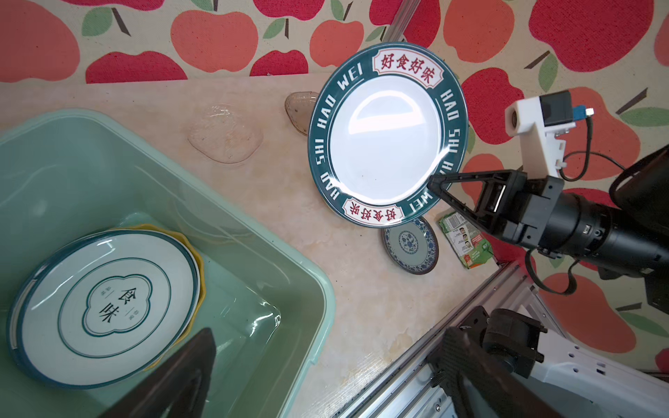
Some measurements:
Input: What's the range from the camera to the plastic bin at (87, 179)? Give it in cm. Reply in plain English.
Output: The plastic bin is at a depth of 29.5 cm.
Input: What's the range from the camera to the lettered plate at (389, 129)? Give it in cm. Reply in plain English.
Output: The lettered plate at (389, 129) is at a depth of 26.1 cm.
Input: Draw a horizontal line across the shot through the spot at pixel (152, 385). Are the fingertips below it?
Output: No.
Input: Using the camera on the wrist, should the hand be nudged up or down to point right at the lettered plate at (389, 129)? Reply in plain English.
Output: To aim directly at the lettered plate at (389, 129), the end effector must shift, in its own camera frame, up.
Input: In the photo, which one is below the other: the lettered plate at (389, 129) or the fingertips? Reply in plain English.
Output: The fingertips appear below the lettered plate at (389, 129) in the photo.
